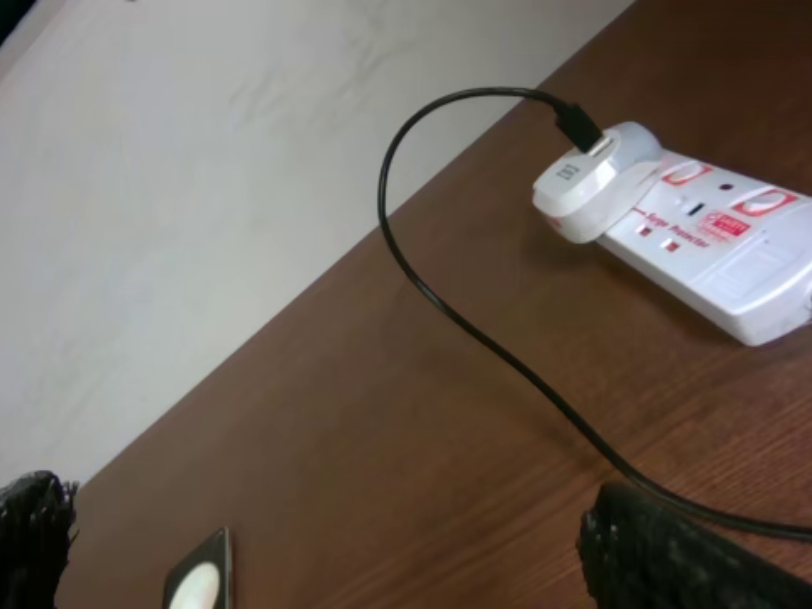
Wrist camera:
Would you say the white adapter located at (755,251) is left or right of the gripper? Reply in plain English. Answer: From what I can see, right.
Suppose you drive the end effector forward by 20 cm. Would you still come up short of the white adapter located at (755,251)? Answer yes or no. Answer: no
